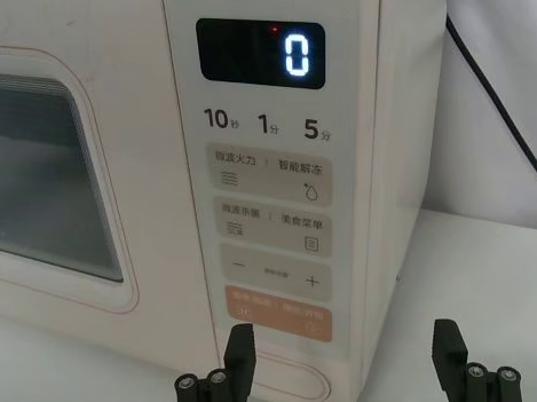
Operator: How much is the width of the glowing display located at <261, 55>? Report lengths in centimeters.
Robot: It measures about 2.3cm.
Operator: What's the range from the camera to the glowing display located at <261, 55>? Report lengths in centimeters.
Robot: Depth: 17.2cm.
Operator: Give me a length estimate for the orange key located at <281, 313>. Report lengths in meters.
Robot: Estimated 0.059m.
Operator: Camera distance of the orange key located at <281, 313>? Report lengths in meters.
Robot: Looks like 0.232m.
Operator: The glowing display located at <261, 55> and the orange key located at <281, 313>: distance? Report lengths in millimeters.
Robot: ~130mm
